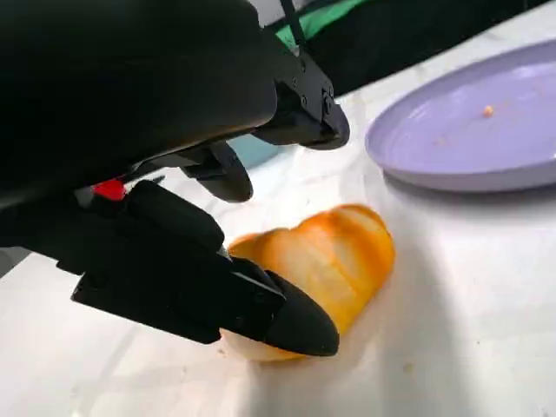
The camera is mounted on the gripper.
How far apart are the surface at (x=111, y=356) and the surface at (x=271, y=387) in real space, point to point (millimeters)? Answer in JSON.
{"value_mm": 135}

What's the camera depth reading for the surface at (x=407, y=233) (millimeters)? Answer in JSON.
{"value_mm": 200}

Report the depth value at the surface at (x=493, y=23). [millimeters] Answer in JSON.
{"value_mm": 689}

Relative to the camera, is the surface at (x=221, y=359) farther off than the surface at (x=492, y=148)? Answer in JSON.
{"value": false}

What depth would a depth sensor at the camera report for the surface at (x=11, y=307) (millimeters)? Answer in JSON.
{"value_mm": 404}

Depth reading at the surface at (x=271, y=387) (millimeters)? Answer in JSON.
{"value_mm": 154}

